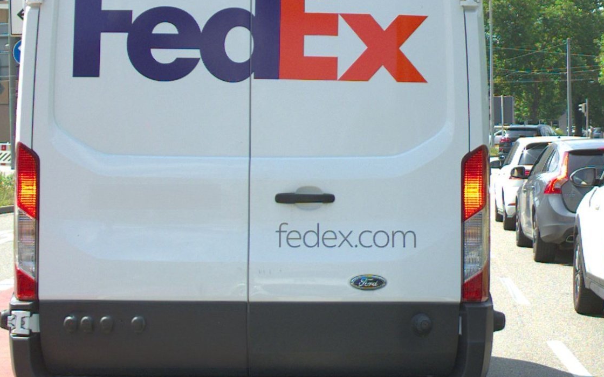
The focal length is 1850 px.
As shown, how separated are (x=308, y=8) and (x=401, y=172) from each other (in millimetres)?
749

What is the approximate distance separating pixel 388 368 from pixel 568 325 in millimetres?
7824

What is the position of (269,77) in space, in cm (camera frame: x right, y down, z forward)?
(-13, -44, 732)

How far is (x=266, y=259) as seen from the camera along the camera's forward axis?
7.26 m

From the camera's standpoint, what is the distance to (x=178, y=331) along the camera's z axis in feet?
24.0

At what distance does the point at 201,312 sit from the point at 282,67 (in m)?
1.01

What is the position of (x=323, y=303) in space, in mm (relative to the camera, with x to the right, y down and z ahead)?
(85, 448, 7240)

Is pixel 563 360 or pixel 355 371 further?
pixel 563 360

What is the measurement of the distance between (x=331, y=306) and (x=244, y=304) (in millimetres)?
341

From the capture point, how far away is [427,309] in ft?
23.9

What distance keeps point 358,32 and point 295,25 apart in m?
0.25

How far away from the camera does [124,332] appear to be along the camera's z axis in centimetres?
735

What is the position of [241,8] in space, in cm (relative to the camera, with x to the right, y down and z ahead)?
(-24, -71, 737)

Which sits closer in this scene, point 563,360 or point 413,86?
point 413,86

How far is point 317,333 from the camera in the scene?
23.8ft

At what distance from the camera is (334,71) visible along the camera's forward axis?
7.31 metres

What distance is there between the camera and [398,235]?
726 centimetres

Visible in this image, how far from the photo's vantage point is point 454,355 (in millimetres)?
7256

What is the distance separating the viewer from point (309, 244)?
728 cm

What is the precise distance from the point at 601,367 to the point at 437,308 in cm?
519
